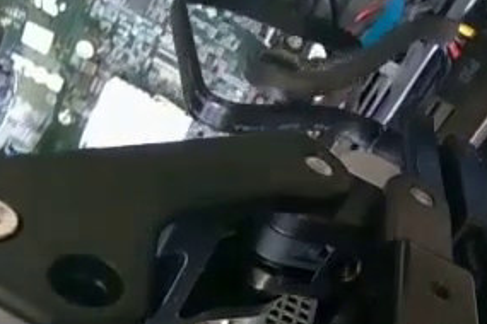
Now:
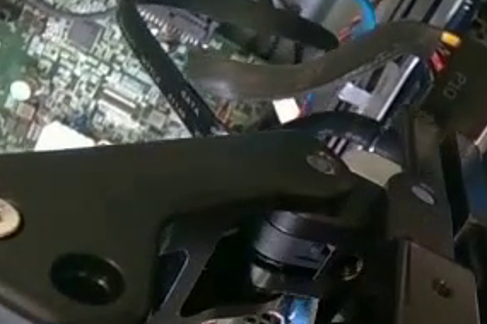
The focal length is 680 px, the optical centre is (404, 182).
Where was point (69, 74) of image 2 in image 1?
[127, 34]
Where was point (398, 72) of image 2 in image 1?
[422, 52]
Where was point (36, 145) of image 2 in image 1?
[98, 100]
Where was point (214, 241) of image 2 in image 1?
on the gripper
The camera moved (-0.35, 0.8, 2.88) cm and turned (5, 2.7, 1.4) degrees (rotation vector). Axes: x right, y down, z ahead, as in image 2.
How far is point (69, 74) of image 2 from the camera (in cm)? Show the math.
Same point in image 1: (127, 34)
Lens distortion: small
With the camera's turn undone = (127, 34) rotated by (-5, -2.7, -1.4) degrees = (90, 100)
Disparity in y = 100 − 74 = 26 px
Pixels from centre = 100 − 182 = -82 px
Depth = (focal length × move down − pixels from centre × move ahead) / disparity = (680 × 0.8 − (-82) × 2.88) / 26 = (544 − (-236.16)) / 26 = 780.16 / 26 = 30.0 cm
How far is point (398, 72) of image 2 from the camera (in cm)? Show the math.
Same point in image 1: (422, 52)
Lens distortion: small
With the camera's turn undone = (422, 52) rotated by (-5, -2.7, -1.4) degrees = (387, 113)
Disparity in y = 113 − 72 = 41 px
Pixels from centre = 113 − 182 = -69 px
Depth = (focal length × move down − pixels from centre × move ahead) / disparity = (680 × 0.8 − (-69) × 2.88) / 41 = (544 − (-198.72)) / 41 = 742.72 / 41 = 18.1 cm
